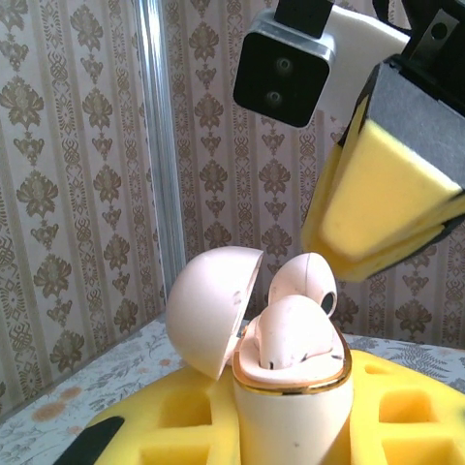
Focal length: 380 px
Any idea how far the earbud @ column 294, row 326 is from the open-lidded case @ column 278, row 394? 1.2cm
Estimate how far from the lens the earbud @ column 294, row 326 is. 6.6cm
The earbud @ column 294, row 326 — how wide is it in reality? 1.4cm
